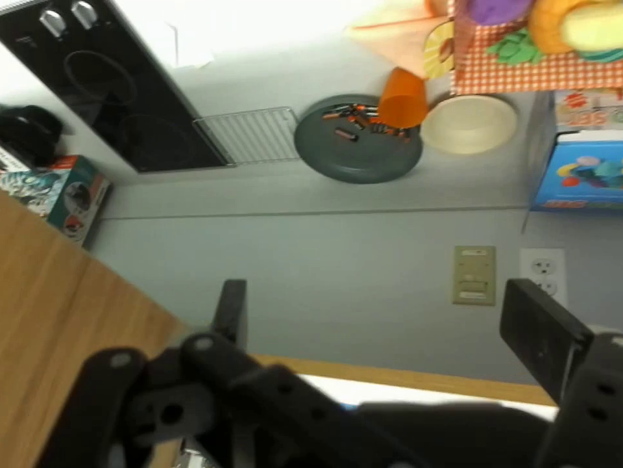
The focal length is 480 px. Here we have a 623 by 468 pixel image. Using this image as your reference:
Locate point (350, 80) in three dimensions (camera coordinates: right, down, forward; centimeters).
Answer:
(6.7, -27.1, 84.7)

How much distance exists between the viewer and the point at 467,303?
2.853 feet

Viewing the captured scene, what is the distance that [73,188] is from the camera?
3.955 ft

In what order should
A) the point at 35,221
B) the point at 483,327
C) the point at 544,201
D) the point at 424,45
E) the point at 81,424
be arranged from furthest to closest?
1. the point at 483,327
2. the point at 544,201
3. the point at 424,45
4. the point at 35,221
5. the point at 81,424

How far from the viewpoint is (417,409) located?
0.10 meters

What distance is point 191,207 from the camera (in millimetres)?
1220

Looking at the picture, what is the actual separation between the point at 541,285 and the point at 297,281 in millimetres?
456

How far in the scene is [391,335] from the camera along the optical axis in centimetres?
89.0

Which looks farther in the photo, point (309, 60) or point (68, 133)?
point (68, 133)

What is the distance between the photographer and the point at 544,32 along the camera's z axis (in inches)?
23.84

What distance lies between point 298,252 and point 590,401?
960mm

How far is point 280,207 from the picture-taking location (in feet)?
3.69

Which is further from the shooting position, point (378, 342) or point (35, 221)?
point (378, 342)

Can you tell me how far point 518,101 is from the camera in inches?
32.08

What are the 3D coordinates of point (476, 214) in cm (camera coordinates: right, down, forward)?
(32.0, -3.7, 94.9)

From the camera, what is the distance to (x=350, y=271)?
0.98m

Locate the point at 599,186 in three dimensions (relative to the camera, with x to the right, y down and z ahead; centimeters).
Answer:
(40.7, -6.8, 70.4)

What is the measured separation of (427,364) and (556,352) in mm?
748

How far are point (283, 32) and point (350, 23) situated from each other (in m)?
0.11

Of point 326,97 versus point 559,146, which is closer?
point 559,146

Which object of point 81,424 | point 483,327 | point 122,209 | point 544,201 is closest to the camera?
point 81,424

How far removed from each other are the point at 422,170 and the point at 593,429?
38.18 inches

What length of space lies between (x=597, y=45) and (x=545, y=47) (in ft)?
0.29
